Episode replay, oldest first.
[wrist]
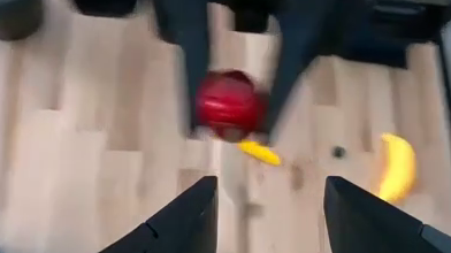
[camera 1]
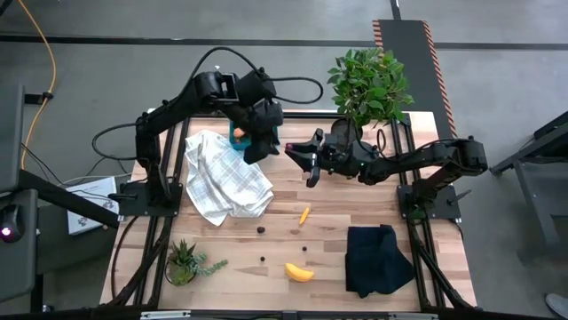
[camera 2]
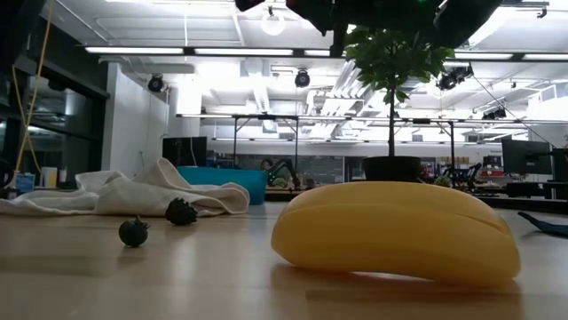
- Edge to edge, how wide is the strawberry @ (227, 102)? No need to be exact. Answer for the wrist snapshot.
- approx. 22 millimeters
